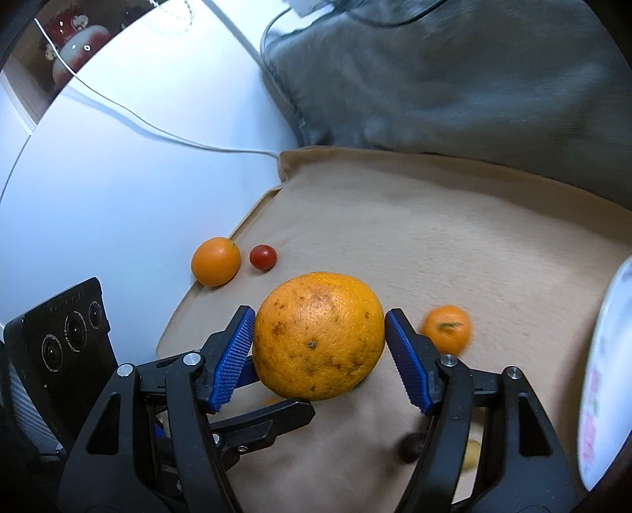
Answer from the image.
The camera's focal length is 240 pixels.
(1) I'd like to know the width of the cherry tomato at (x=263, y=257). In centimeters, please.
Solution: Something like 3.5 centimeters.
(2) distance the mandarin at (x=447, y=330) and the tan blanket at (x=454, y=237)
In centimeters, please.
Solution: Approximately 9.4 centimeters.
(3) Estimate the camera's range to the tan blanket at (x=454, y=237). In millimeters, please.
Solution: It's roughly 193 millimeters from the lens.
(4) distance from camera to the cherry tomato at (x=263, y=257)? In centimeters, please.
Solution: 28.6 centimeters, roughly.
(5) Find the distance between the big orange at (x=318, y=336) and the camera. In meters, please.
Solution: Maybe 0.096 meters.
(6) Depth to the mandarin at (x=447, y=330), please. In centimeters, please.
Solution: The depth is 13.5 centimeters.
